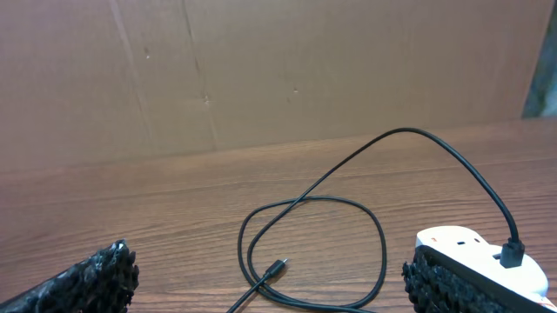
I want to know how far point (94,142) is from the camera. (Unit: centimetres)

Around 66 centimetres.

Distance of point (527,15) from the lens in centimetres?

Around 52 centimetres.

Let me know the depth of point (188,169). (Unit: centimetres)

Around 59 centimetres.

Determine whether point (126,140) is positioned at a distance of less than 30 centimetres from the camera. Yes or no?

No.

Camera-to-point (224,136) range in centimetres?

Around 64 centimetres.

